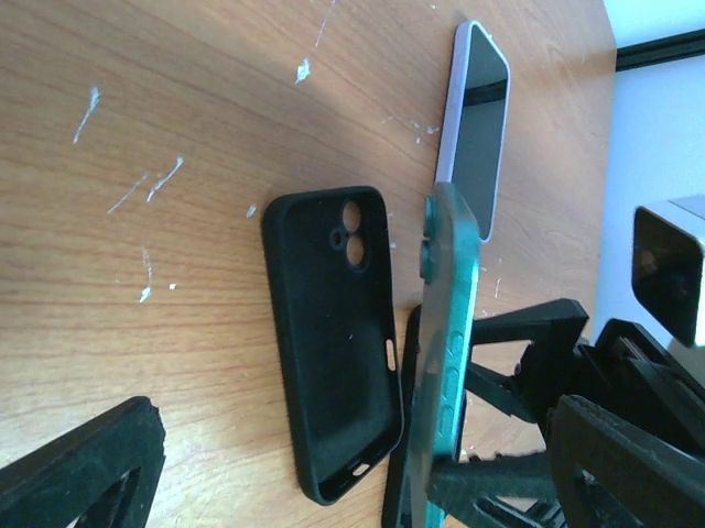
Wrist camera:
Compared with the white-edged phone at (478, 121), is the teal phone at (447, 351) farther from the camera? nope
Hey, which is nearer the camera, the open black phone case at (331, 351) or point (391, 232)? the open black phone case at (331, 351)
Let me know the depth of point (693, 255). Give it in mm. approx. 133 mm
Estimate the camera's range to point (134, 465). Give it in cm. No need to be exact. approx. 8 cm
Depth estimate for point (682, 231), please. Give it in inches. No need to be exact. approx. 5 in
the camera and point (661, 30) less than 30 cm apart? nope
